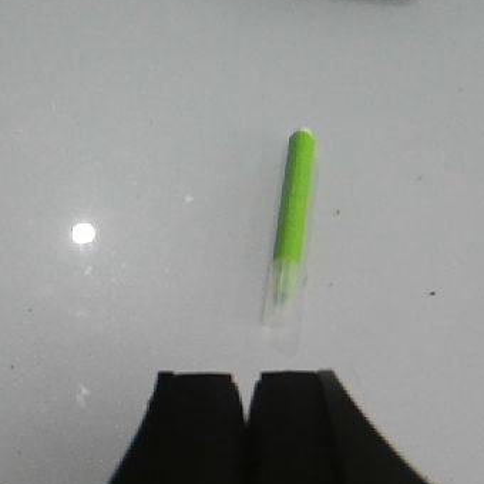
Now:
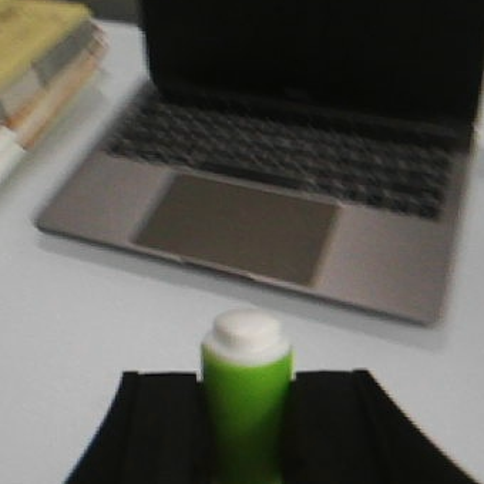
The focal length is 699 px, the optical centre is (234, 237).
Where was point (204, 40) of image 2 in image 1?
out of view
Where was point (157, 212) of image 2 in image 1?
out of view
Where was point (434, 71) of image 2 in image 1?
out of view
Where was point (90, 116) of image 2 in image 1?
out of view
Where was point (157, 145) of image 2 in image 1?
out of view
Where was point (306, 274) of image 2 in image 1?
out of view
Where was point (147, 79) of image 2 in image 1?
out of view
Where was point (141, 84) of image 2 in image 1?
out of view
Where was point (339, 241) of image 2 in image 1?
out of view
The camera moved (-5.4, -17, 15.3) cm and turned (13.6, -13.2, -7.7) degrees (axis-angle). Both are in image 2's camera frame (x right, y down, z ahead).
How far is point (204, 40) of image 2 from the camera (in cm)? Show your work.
Match in image 1: out of view, so can't triangulate
Estimated depth ≈ 62.6 cm
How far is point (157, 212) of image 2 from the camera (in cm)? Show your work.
Match in image 1: out of view, so can't triangulate
Estimated depth ≈ 53.2 cm
